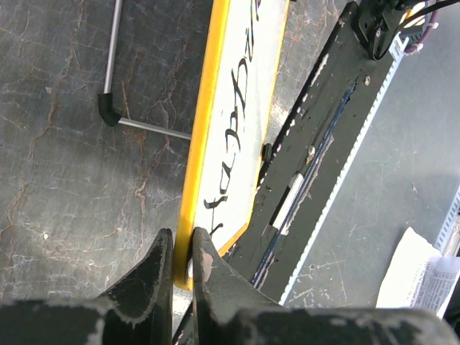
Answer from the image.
| the yellow strip at column 211, row 67 left/right of gripper | Right. |
| fingertip plane to the whiteboard at column 246, row 20 | 3.2 inches. |
| the yellow strip at column 211, row 67 approach depth from the jaw tips | 1.4 inches. |
| gripper lateral delta to the whiteboard at column 246, row 20 | 1.2 inches to the right. |
